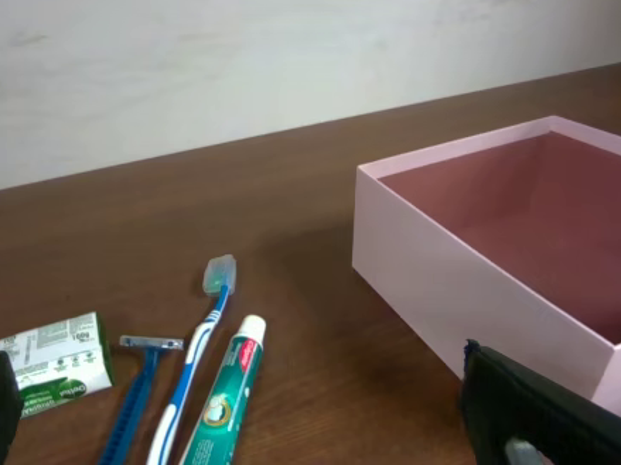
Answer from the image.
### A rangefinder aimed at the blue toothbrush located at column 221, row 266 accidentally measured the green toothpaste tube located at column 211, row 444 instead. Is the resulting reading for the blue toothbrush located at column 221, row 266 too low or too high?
too low

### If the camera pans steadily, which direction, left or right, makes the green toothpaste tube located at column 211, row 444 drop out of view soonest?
right

